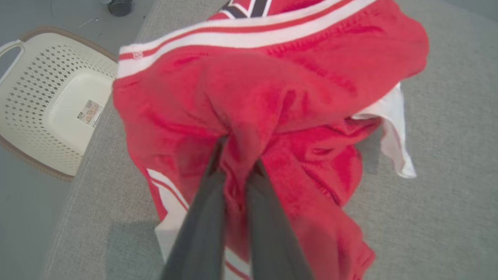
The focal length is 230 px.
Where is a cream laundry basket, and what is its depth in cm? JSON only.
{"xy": [39, 108], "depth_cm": 52.3}
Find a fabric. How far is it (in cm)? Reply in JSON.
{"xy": [445, 223], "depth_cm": 17.7}
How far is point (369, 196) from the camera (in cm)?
18.0
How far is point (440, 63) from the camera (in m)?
0.217
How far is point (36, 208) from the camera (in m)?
0.517
